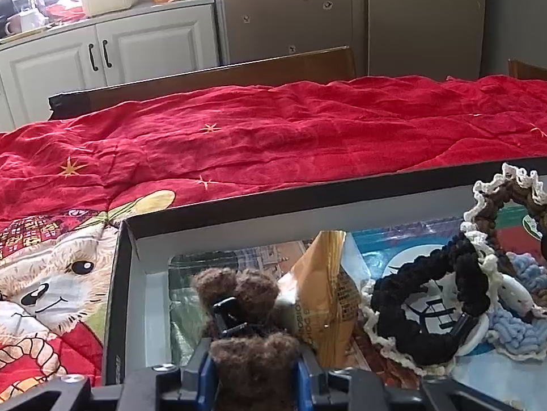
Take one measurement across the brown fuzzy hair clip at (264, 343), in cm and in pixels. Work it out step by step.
Physical span ≈ 2.9 cm
Opposite edges: (209, 353), (295, 338)
Span in pixels = sqrt((295 - 209)^2 + (353 - 338)^2) = 87 px
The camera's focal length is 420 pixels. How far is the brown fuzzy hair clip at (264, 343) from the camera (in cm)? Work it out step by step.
Depth = focal length * physical span / span in pixels = 420 * 2.9 / 87 = 14.0 cm
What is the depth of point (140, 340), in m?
0.185
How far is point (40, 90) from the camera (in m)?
1.472
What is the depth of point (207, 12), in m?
1.403
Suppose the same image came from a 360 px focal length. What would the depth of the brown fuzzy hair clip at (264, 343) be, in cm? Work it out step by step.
Depth = focal length * physical span / span in pixels = 360 * 2.9 / 87 = 12.0 cm
